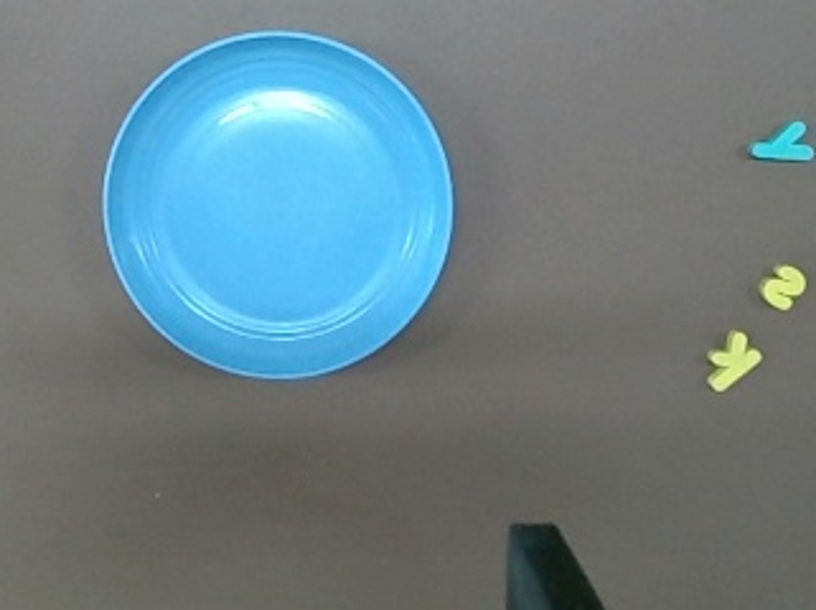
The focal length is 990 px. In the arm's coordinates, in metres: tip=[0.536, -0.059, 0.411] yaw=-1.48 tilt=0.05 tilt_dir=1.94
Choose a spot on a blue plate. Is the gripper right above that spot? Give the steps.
Blue plate: at (278, 207)
Going straight down, the gripper lands at: (302, 208)
Error right in the picture ≈ -0.014 m
Error up in the picture ≈ 0.001 m
Picture right, in the arm's axes = (cos(yaw), sin(yaw)) = (cos(-1.48), sin(-1.48)) = (0.091, -0.996)
Picture up, in the arm's axes = (-sin(yaw), cos(yaw)) = (0.996, 0.091)
Move = error right · picture right + error up · picture up = -0.014 · (0.091, -0.996) + 0.001 · (0.996, 0.091) = (0.000, 0.014) m
Target = tip + move = (0.536, -0.059) + (0.000, 0.014) = (0.536, -0.045) m
Distance to move = √(0.000² + 0.014²) = 0.014 m
Lined up (within 0.02 m)? 0.014 < 0.02, so yes
